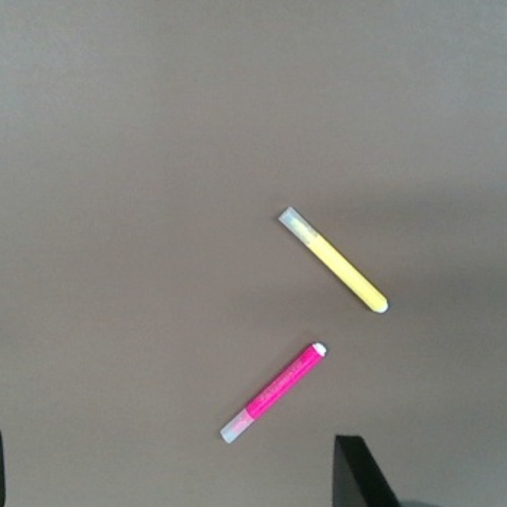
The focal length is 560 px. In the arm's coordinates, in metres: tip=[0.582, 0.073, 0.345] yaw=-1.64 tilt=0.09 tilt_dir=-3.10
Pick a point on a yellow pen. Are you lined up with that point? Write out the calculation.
Yellow pen: pixel (291, 220)
Going straight down, the gripper lands at: (190, 229)
Gap right in the image ≈ 0.090 m
Gap up in the image ≈ 0.008 m
Image right, in the arm's axes = (cos(yaw), sin(yaw)) = (cos(-1.64), sin(-1.64)) = (-0.069, -0.998)
Image up, in the arm's axes = (-sin(yaw), cos(yaw)) = (0.998, -0.069)
Move = gap right × image right + gap up × image up = 0.090 × (-0.069, -0.998) + 0.008 × (0.998, -0.069) = (0.002, -0.090) m
Target = tip + move = (0.582, 0.073) + (0.002, -0.090) = (0.584, -0.017) m
Length of the move = √(0.002² + (-0.090)²) = 0.090 m
Lined up (within 0.02 m)? 0.090 ≥ 0.02, so no
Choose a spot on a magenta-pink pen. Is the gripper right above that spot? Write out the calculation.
Magenta-pink pen: pixel (315, 351)
Going straight down, the gripper lands at: (190, 229)
Gap right in the image ≈ 0.115 m
Gap up in the image ≈ -0.118 m
Image right, in the arm's axes = (cos(yaw), sin(yaw)) = (cos(-1.64), sin(-1.64)) = (-0.069, -0.998)
Image up, in the arm's axes = (-sin(yaw), cos(yaw)) = (0.998, -0.069)
Move = gap right × image right + gap up × image up = 0.115 × (-0.069, -0.998) + (-0.118) × (0.998, -0.069) = (-0.126, -0.107) m
Target = tip + move = (0.582, 0.073) + (-0.126, -0.107) = (0.456, -0.034) m
Length of the move = √((-0.126)² + (-0.107)²) = 0.165 m
Lined up (within 0.02 m)? 0.165 ≥ 0.02, so no
